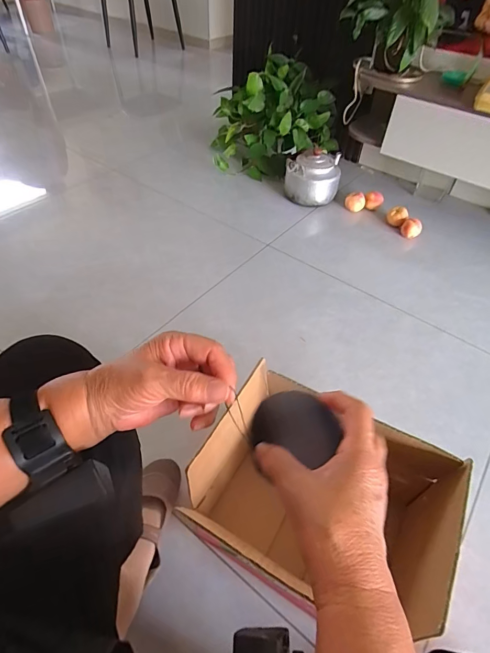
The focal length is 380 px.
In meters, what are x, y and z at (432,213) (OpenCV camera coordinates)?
(0.726, -0.438, 1.461)

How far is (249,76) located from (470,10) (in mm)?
741

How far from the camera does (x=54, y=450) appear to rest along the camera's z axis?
29.6 cm

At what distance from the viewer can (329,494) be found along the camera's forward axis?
0.243 meters

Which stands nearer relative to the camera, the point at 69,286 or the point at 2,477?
the point at 2,477

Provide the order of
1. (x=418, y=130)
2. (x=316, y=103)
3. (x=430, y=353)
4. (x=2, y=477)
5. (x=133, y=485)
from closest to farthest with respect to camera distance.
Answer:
(x=2, y=477) → (x=133, y=485) → (x=430, y=353) → (x=418, y=130) → (x=316, y=103)

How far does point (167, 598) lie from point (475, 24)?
5.905ft

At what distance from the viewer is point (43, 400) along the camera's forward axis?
0.303m

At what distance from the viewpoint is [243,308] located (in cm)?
105.9

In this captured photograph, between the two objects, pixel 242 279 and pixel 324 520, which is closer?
pixel 324 520

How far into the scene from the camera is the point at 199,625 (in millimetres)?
574

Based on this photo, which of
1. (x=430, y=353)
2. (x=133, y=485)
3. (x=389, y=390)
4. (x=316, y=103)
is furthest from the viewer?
(x=316, y=103)

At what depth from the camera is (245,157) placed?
164.3 cm

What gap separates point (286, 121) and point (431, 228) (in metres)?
0.669

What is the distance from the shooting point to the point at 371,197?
55.58 inches

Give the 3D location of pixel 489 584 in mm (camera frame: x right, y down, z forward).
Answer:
(418, 441, 643)

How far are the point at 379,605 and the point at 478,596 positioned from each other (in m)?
0.607

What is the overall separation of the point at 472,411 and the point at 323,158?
986mm

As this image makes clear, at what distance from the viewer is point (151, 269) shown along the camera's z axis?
3.608 feet

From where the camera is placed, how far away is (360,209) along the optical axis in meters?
1.424

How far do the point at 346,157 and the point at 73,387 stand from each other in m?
1.754

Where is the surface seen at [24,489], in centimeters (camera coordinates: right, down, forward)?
(-17.3, 12.8, 29.5)
